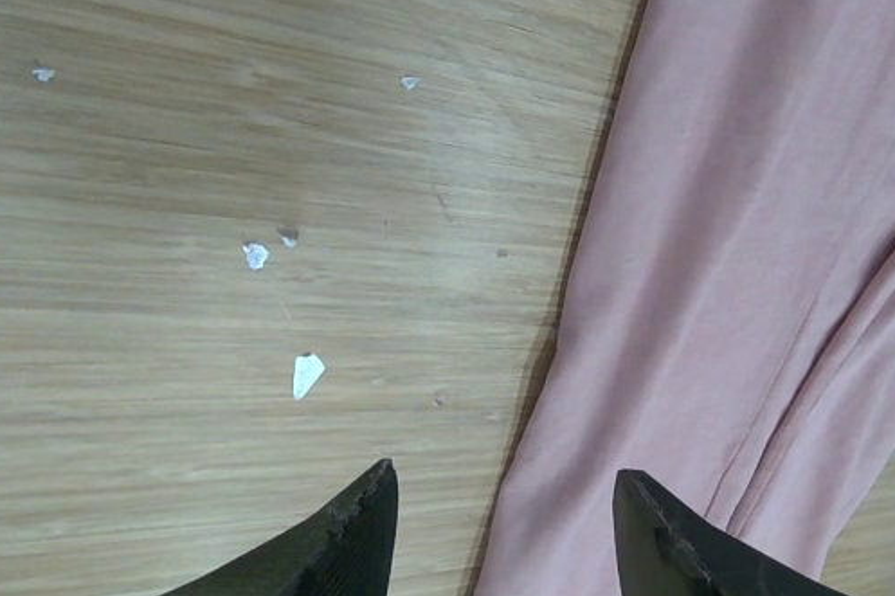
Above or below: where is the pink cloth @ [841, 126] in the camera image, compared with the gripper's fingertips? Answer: above
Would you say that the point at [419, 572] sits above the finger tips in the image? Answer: no
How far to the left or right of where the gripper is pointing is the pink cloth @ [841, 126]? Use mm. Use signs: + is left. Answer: -116
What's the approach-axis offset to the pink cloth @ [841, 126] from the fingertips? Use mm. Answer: 146
